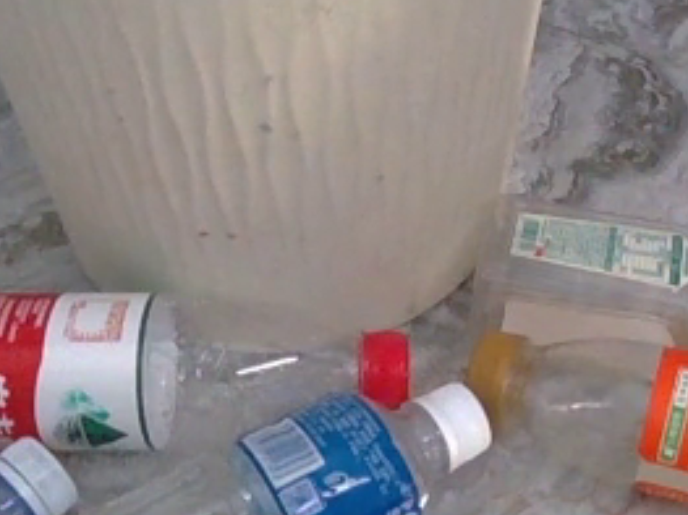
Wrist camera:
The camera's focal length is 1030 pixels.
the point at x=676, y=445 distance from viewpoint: 36.6 cm
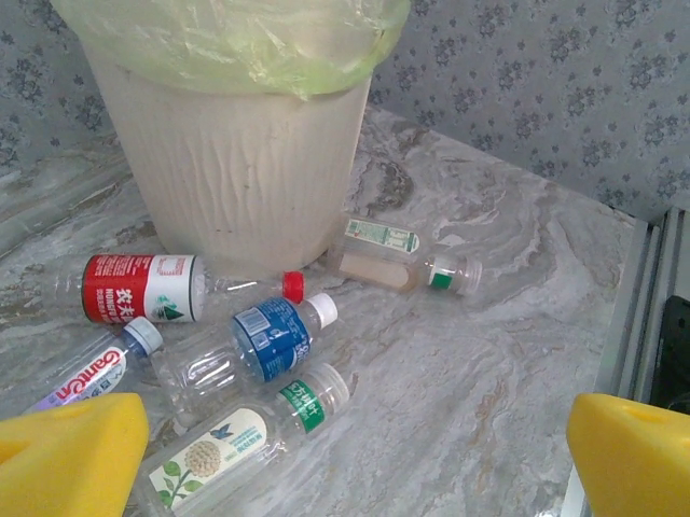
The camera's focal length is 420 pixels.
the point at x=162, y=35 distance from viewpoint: 23.9 cm
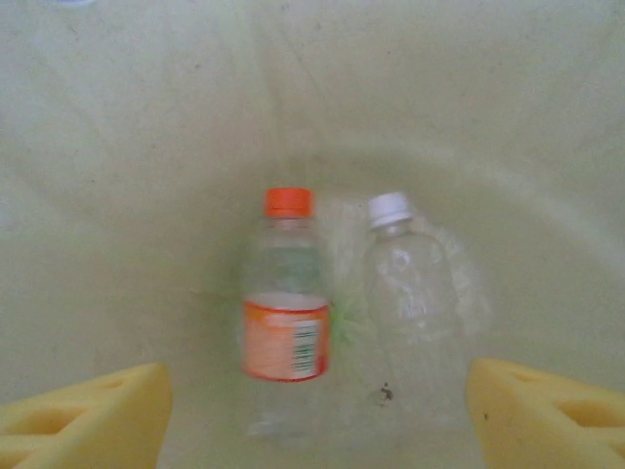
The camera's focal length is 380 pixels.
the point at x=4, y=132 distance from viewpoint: 11.8 cm
